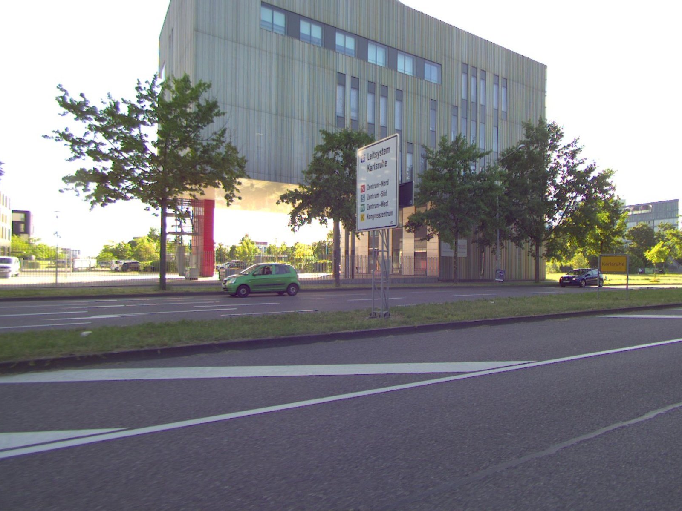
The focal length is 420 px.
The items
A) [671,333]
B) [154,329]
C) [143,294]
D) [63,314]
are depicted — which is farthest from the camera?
[143,294]

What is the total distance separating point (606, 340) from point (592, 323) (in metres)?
2.25

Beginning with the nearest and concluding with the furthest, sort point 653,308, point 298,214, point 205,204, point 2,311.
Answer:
1. point 2,311
2. point 653,308
3. point 298,214
4. point 205,204

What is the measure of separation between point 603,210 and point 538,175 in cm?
680

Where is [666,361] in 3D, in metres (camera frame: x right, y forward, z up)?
(4.84, 6.15, -1.52)

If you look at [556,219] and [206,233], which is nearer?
[556,219]

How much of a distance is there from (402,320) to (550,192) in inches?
1175

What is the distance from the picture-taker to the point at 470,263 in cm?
4113

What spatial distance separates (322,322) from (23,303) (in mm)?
11317

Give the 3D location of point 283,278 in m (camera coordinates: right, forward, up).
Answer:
(-2.65, 19.45, -1.01)

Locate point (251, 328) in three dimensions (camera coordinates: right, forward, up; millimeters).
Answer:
(-1554, 7292, -1217)

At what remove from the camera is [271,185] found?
33.8 metres

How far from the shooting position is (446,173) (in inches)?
1167

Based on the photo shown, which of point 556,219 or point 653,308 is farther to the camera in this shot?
point 556,219

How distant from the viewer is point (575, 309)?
1158 cm

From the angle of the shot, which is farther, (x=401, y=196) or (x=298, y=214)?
(x=298, y=214)

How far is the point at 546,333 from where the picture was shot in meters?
8.42

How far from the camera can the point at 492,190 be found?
2835 cm

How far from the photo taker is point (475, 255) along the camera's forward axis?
4164 cm

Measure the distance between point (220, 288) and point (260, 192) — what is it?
58.8 feet

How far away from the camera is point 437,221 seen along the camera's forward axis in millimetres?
29363

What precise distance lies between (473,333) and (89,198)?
17.6 metres

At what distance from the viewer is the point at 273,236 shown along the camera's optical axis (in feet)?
232
